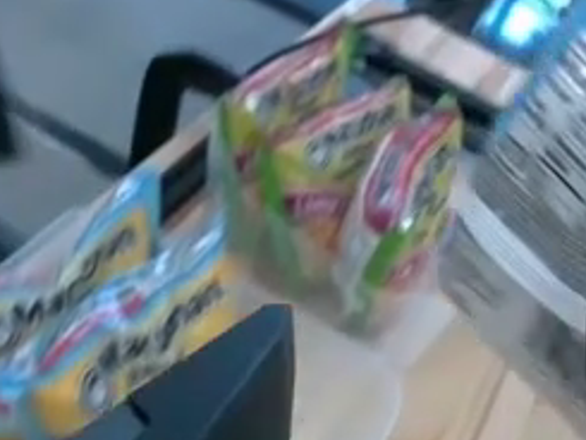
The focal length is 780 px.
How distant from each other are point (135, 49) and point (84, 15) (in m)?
0.18

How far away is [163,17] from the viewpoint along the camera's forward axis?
7.215 ft

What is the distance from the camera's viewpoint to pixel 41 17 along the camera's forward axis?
207.5 centimetres

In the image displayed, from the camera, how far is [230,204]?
0.52m

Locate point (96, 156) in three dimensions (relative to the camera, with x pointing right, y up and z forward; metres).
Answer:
(-0.428, 0.141, 1.759)

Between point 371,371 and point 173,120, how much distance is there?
0.27 m

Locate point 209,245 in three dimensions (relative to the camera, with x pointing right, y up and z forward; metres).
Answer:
(-0.040, -0.012, 0.391)

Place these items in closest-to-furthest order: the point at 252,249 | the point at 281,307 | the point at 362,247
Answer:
the point at 281,307 < the point at 362,247 < the point at 252,249

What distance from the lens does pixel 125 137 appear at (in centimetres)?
181.6

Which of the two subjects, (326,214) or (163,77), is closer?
(326,214)

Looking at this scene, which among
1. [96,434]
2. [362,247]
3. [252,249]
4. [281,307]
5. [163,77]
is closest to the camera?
[96,434]

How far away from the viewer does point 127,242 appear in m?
0.40

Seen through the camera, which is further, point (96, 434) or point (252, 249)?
point (252, 249)

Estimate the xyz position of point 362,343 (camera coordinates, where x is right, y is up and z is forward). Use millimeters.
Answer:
(47, -81, 513)

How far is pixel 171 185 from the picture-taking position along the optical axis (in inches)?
21.51

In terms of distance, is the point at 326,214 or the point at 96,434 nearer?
the point at 96,434

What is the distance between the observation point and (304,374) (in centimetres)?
48.5

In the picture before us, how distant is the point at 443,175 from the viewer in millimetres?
505

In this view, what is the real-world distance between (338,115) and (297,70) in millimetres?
41

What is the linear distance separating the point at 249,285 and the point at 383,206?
4.68 inches

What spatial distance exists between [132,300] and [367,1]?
0.56m

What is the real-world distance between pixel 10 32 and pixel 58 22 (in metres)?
0.13

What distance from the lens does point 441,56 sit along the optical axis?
2.602 feet
